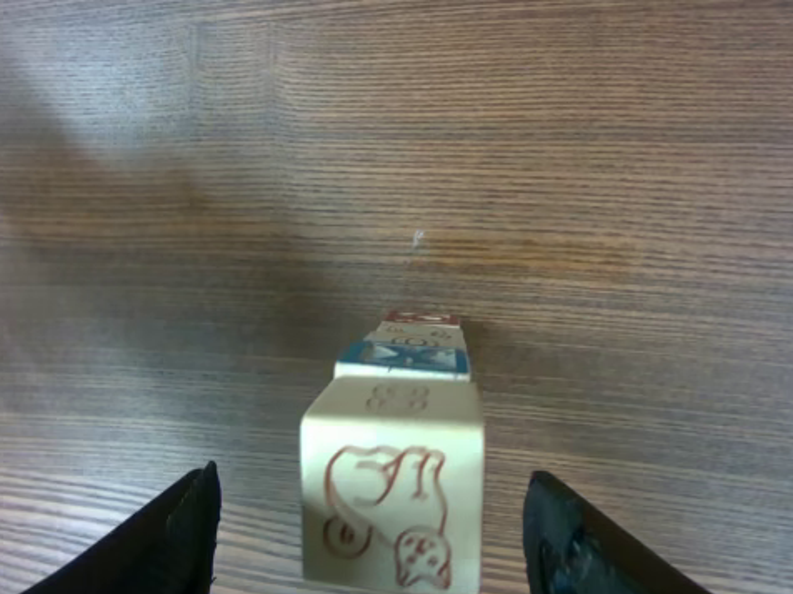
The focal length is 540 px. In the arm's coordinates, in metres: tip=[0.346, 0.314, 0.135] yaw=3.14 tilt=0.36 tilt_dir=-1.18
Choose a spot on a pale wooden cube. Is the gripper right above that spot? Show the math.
Pale wooden cube: pixel (394, 430)
Spot straight below the gripper: (370, 496)
Error right in the image ≈ 0.004 m
Error up in the image ≈ 0.014 m
Image right, in the arm's axes = (cos(yaw), sin(yaw)) = (cos(3.14), sin(3.14)) = (-1.000, 0.002)
Image up, in the arm's axes = (-sin(yaw), cos(yaw)) = (-0.002, -1.000)
Move = error right × image right + error up × image up = 0.004 × (-1.000, 0.002) + 0.014 × (-0.002, -1.000) = (-0.004, -0.014) m
Target = tip + move = (0.346, 0.314) + (-0.004, -0.014) = (0.342, 0.300) m
Distance to move = √((-0.004)² + (-0.014)²) = 0.015 m
Lined up (within 0.02 m)? 0.015 < 0.02, so yes
